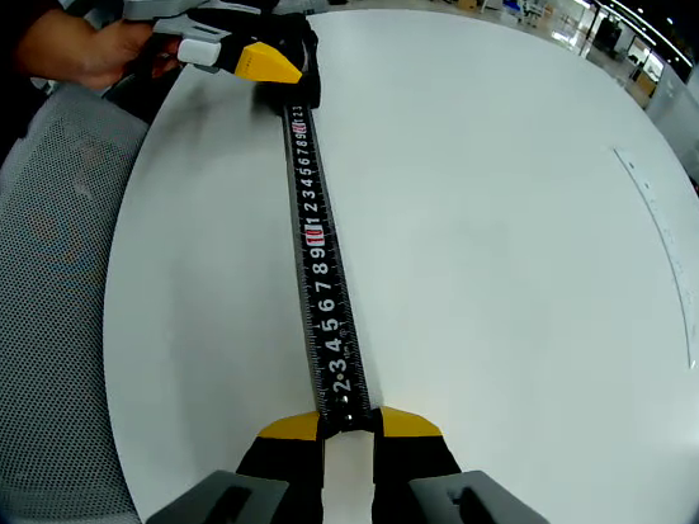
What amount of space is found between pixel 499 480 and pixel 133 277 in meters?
0.28

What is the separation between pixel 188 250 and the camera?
16.0cm

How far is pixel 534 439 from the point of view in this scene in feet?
0.34

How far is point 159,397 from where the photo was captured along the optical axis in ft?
0.41

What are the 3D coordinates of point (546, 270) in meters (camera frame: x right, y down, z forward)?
(0.127, 0.004, 0.140)

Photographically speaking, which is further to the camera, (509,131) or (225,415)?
(509,131)

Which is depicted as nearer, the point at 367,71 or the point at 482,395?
the point at 482,395

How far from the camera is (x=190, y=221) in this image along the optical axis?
0.17 meters

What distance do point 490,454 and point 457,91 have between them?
28.7cm

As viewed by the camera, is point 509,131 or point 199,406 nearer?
point 199,406

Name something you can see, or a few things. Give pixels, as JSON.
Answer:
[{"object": "grey mesh chair", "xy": [45, 297]}]

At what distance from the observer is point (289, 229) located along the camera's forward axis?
16.0 centimetres

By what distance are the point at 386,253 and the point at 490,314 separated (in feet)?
0.23

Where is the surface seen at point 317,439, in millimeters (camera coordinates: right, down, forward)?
(-11, 61, 78)

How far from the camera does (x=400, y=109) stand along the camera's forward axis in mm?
193

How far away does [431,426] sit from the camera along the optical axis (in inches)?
3.17

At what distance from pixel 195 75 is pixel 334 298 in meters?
0.38

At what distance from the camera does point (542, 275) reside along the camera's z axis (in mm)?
139
